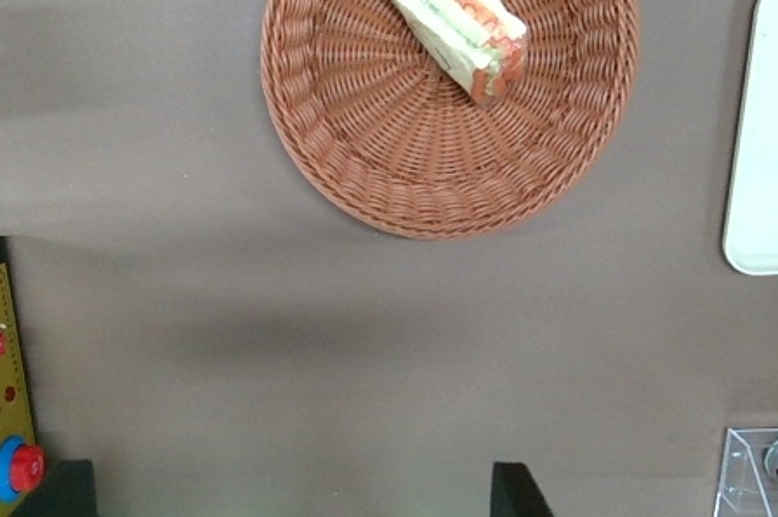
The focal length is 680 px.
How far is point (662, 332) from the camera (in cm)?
64.7
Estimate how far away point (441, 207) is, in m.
0.58
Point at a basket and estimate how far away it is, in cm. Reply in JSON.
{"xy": [431, 165], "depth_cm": 58.8}
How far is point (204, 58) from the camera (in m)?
0.57
